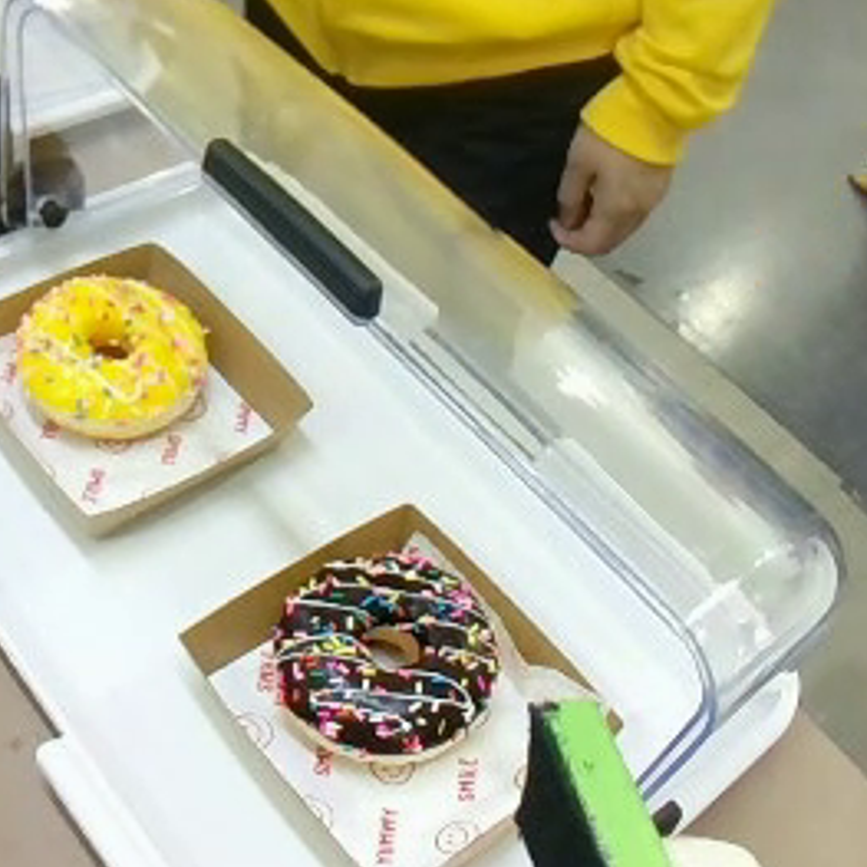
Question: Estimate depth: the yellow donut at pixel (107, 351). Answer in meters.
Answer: 0.587 meters

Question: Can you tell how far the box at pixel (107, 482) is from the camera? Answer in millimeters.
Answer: 553 millimeters

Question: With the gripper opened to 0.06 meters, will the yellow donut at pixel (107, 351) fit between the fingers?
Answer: nope

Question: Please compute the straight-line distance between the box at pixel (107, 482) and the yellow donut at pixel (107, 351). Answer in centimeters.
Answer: 7.0 centimeters

